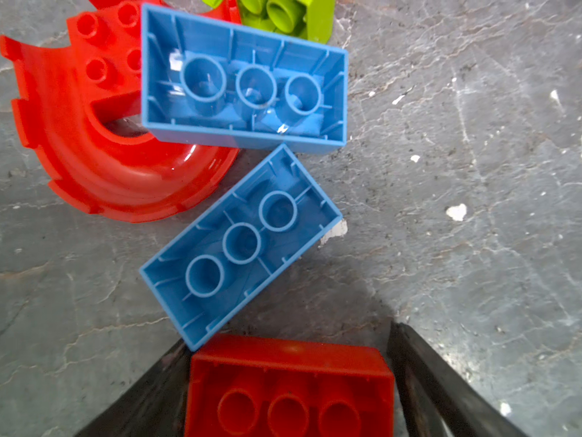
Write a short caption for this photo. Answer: Colorful toy building bricks scattered on a worn gray surface.
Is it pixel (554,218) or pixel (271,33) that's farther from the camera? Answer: The farther one is pixel (554,218).
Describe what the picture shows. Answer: Two blue bricks lie hollow side up on a scuffed gray surface beside a curved red piece and part of a lime green piece, with a red brick between dark gripper fingers at the bottom.
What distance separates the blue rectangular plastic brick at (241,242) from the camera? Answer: Somewhere near 3.6 inches.
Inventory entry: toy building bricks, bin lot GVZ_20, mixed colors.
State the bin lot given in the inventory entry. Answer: GVZ_20
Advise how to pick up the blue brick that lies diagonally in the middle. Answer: Grip it gently by its two long outer sides, taking care not to knock the pieces next to it.
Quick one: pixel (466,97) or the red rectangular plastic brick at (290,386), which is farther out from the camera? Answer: Probably pixel (466,97).
